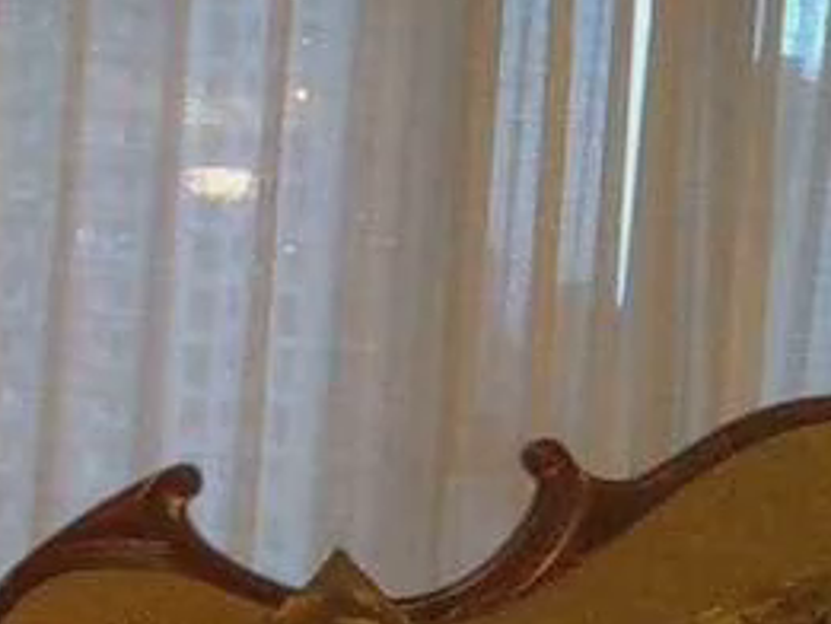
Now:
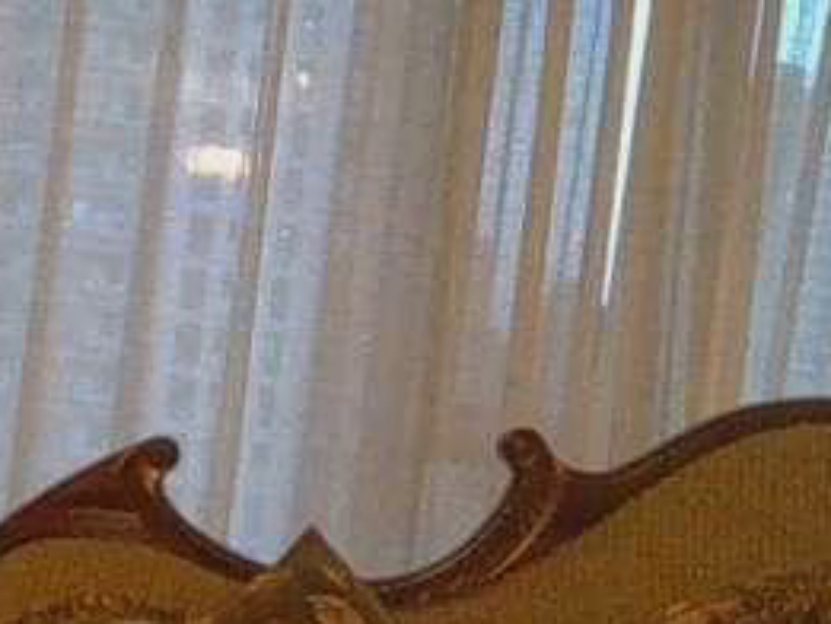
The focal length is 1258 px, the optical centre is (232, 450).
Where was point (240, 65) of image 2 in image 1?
[241, 85]
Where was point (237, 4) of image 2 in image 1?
[235, 26]
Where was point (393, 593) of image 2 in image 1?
[423, 611]
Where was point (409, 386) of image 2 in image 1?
[427, 400]
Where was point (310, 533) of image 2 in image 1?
[337, 554]
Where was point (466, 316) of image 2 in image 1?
[481, 327]
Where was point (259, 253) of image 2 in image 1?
[271, 273]
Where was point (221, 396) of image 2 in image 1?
[238, 418]
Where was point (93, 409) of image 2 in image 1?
[111, 436]
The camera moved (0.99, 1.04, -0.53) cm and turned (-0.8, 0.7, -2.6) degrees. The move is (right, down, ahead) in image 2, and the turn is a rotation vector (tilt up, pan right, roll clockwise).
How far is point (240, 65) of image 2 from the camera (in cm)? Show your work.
Same point in image 1: (241, 85)
Lens distortion: small
Corrected for the turn = (241, 85) rotated by (0.8, -0.7, 2.6) degrees = (243, 66)
Shift in x = 243 - 240 = 3 px, too small to triangulate
Depth ≈ 248.3 cm
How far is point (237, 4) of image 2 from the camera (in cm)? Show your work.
Same point in image 1: (235, 26)
Lens distortion: small
Corrected for the turn = (235, 26) rotated by (0.8, -0.7, 2.6) degrees = (239, 7)
Shift in y = 7 - 4 = 3 px, too small to triangulate
Depth ≈ 247.6 cm
